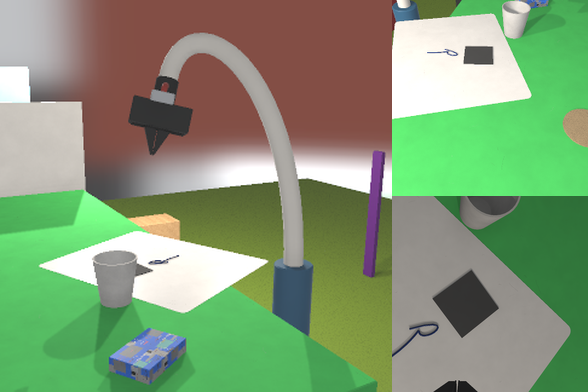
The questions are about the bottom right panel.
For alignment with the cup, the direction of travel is right.
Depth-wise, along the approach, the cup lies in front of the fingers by 31.7cm.
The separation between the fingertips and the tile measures 27.4cm.
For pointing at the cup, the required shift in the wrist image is up.
